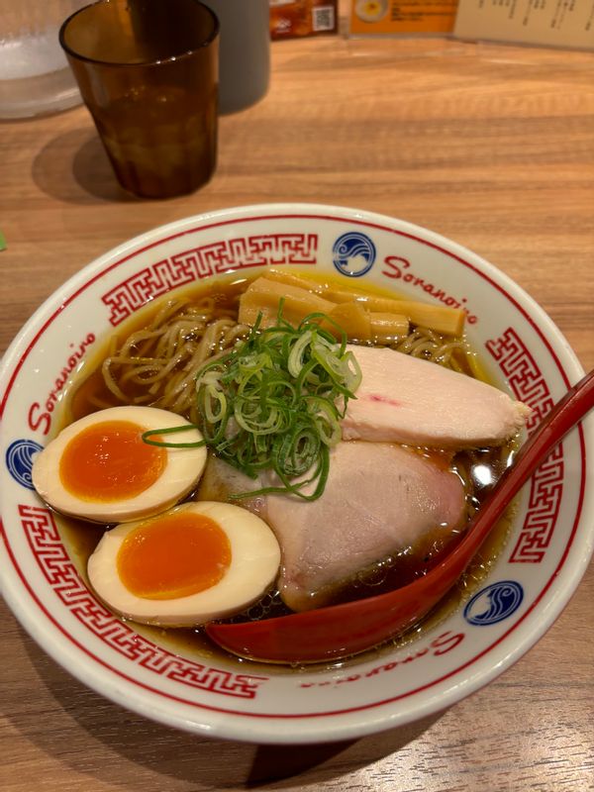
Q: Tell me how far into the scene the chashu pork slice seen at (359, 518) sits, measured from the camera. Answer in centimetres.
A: ~25.6 centimetres
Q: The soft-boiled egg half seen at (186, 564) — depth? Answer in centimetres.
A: ~23.7 centimetres
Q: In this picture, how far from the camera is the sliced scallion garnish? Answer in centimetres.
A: ~25.7 centimetres
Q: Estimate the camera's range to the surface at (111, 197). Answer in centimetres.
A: ~37.1 centimetres
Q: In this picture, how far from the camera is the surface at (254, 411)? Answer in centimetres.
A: ~26.1 centimetres
